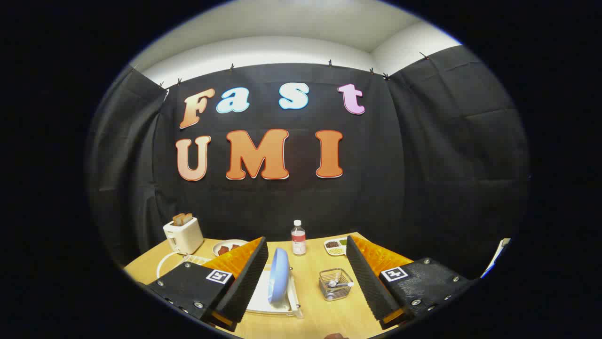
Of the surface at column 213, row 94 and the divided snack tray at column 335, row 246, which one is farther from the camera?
surface at column 213, row 94

